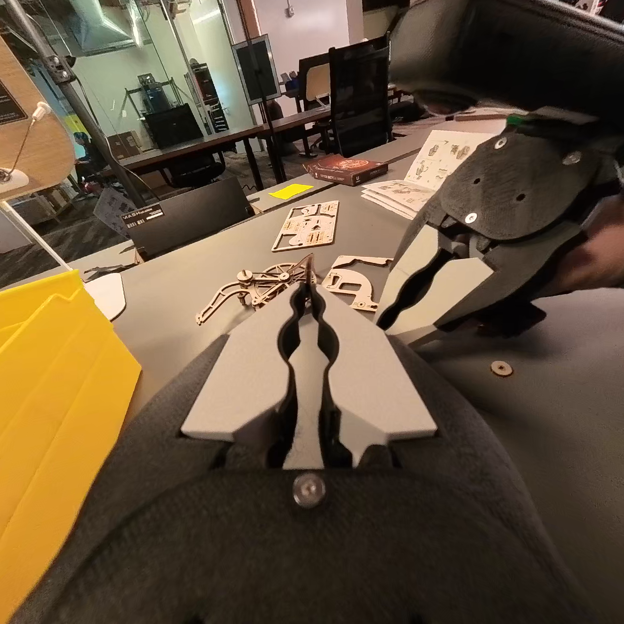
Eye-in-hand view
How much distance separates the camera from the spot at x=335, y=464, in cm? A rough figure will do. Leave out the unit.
15
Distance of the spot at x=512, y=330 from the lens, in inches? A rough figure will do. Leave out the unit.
6
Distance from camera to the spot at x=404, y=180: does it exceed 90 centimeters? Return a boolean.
false
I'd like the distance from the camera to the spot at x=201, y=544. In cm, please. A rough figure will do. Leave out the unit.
4
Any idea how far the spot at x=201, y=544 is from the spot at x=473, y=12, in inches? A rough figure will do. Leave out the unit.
6
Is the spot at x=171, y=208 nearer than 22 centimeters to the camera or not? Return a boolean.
false
